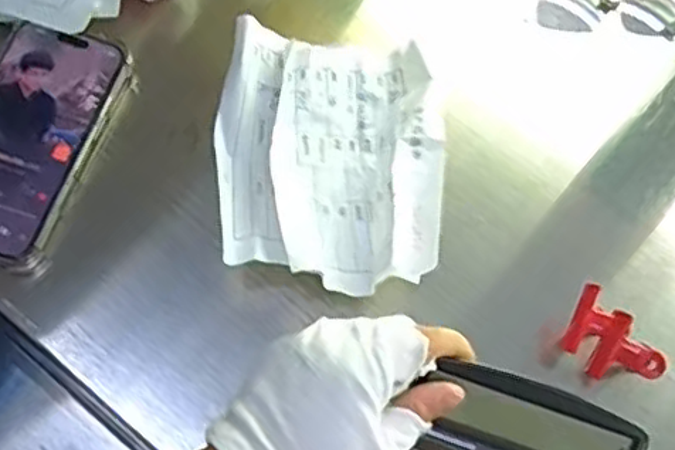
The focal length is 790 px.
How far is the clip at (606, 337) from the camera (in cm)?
42.9
